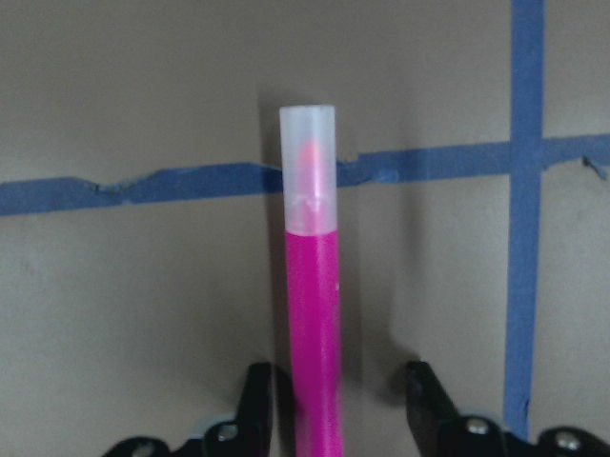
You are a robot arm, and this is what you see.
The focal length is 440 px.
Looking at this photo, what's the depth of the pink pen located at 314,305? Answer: roughly 13.1 centimetres
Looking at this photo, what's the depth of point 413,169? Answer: roughly 13.7 centimetres
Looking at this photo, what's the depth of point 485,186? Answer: roughly 13.9 centimetres
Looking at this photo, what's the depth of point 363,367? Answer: roughly 15.2 centimetres
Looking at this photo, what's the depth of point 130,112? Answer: roughly 12.9 centimetres
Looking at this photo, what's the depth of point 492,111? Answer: roughly 13.4 centimetres
